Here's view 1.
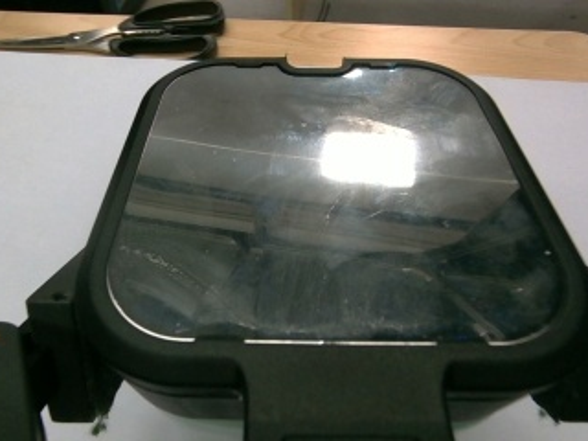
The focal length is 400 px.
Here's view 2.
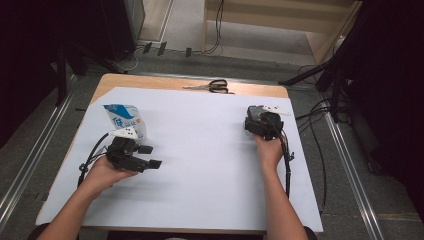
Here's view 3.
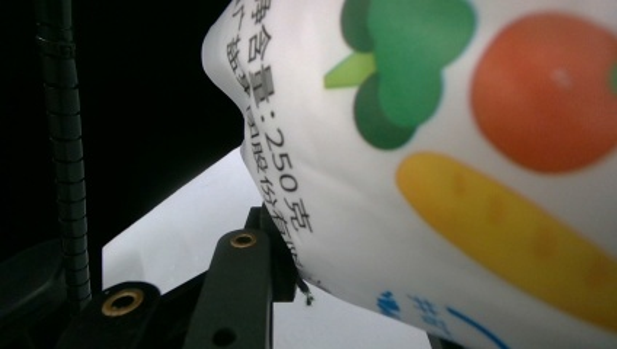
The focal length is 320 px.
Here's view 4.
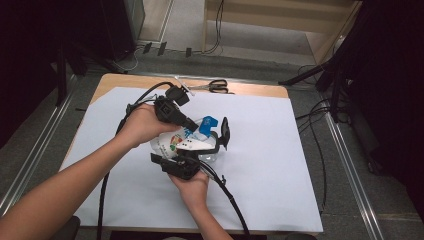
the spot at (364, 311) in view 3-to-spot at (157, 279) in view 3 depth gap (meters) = 0.096
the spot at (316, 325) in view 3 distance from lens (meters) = 0.170
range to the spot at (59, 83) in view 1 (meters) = 0.237
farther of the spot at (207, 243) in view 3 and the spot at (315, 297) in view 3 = spot at (207, 243) in view 3
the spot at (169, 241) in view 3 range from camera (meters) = 0.295
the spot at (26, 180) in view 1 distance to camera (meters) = 0.190
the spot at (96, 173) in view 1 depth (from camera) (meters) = 0.192
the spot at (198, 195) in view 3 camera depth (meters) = 0.338
